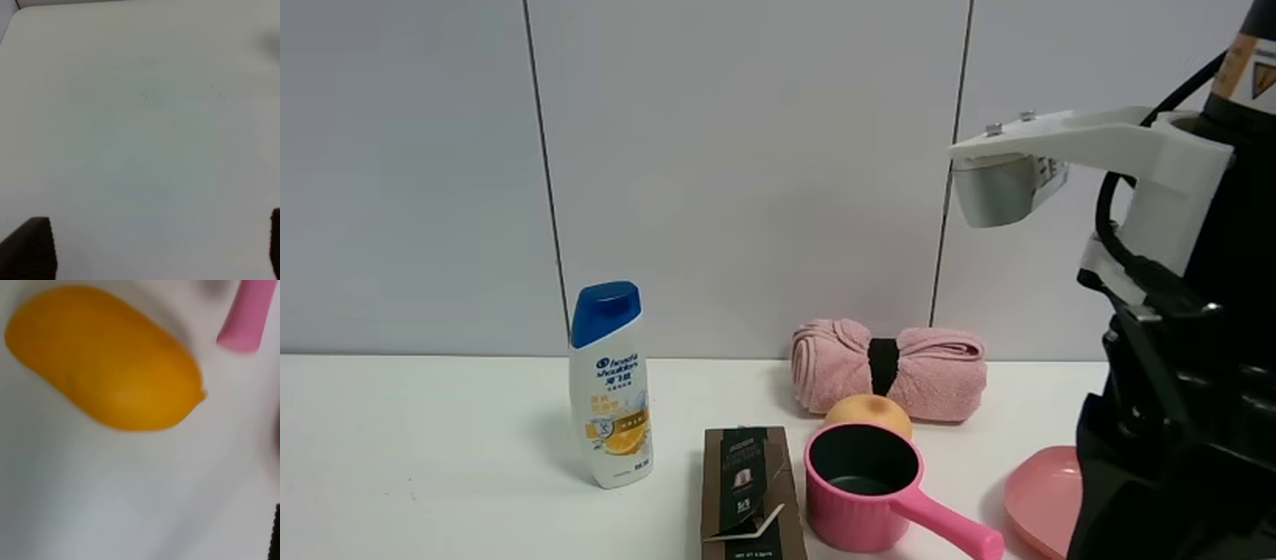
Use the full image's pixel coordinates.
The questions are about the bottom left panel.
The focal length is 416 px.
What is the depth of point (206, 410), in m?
0.308
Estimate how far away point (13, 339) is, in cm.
26.7
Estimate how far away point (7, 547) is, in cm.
32.2
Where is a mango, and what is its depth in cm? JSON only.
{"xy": [104, 358], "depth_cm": 24.9}
